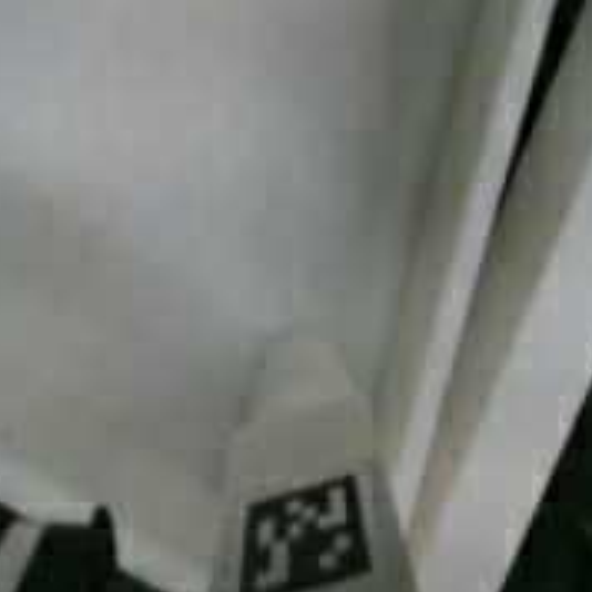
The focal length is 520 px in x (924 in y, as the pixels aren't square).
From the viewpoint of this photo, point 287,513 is nine centimetres away.
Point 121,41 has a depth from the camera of thirteen centimetres.
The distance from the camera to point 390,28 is fourteen centimetres.
